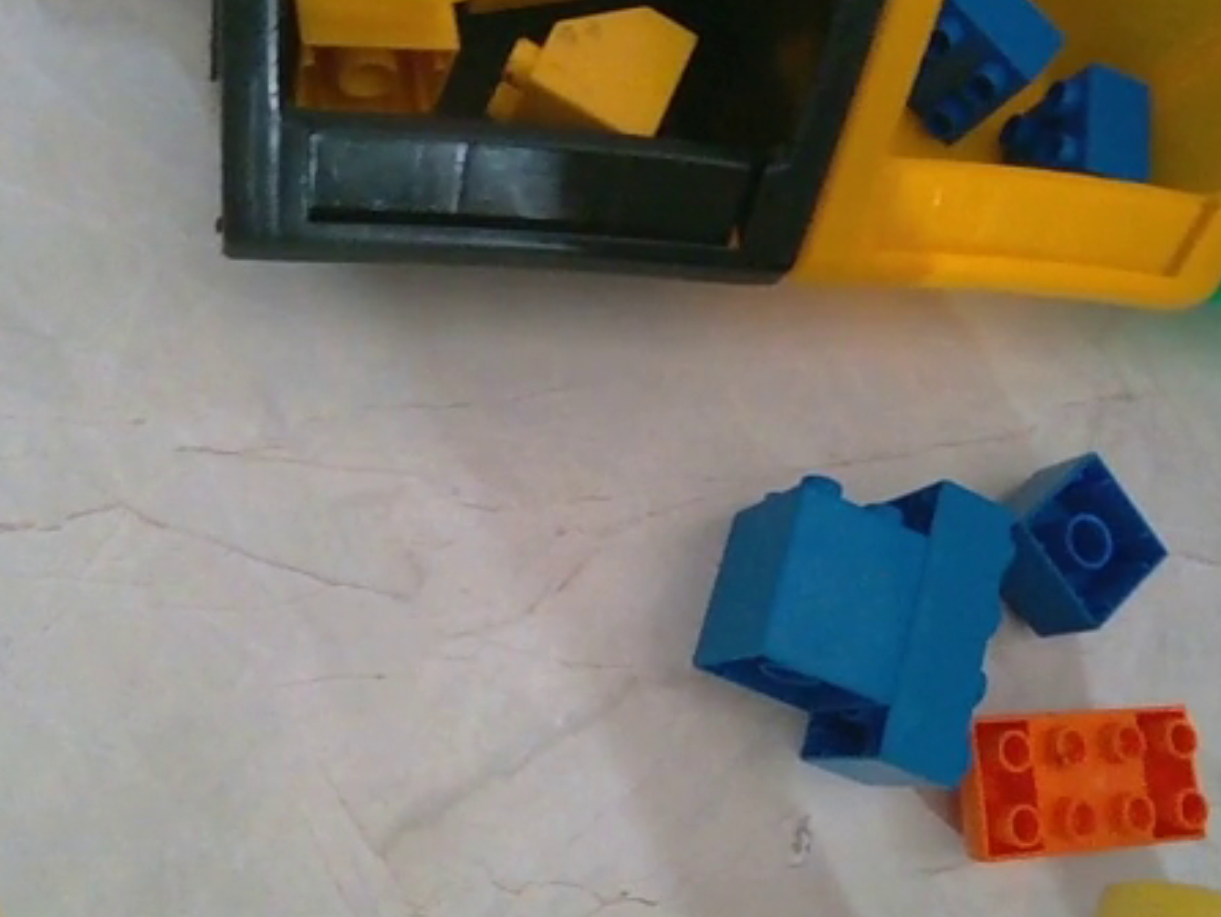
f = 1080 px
If a crop mistakenly cut the small blue studded plastic brick seen at (1088,546) out of the photo, which half was kept, right or left?
Answer:
left
If this image were a map with north pointing down, which of the small blue studded plastic brick seen at (1088,546) or the orange brick seen at (1063,781) would lie further north?
Answer:
the orange brick
In OpenGL-style texture coordinates with v = 0 at the bottom of the image, which has the greater v, the small blue studded plastic brick seen at (1088,546) or the orange brick seen at (1063,781)?
Answer:
the small blue studded plastic brick
Does the small blue studded plastic brick seen at (1088,546) lie within pixel columns 0 to width / 2?
Answer:
no
